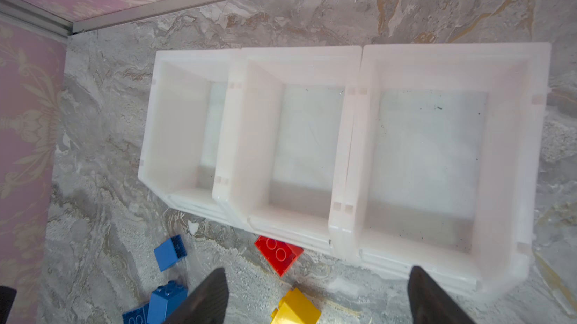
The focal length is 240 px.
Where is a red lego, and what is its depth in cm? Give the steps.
Position in the image: (282, 254)
Edges: (260, 236), (292, 263)
Span in the image = sqrt((292 - 260)**2 + (263 - 236)**2) = 42 px
Real span ~ 4.8 cm
Depth = focal length * real span / span in the image = 240 * 4.8 / 42 = 27.4 cm
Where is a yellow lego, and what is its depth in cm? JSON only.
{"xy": [296, 316], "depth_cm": 24.4}
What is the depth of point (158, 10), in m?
0.411
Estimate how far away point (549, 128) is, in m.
0.208
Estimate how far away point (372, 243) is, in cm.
21.6
